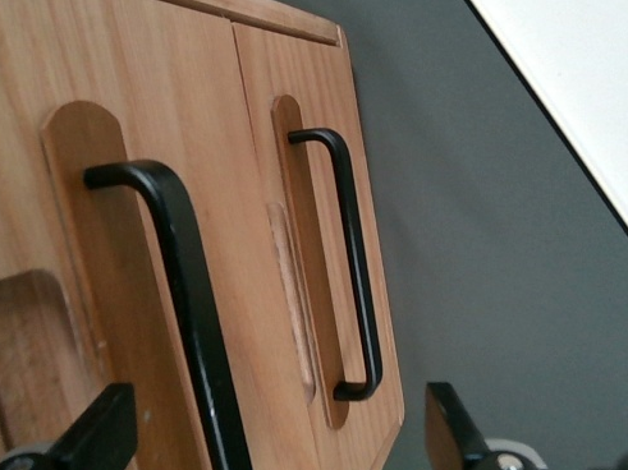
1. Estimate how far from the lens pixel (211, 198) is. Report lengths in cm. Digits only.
21.8
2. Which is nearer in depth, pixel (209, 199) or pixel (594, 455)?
pixel (209, 199)
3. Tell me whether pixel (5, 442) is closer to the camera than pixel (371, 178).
Yep.
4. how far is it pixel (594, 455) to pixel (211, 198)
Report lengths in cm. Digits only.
36.2
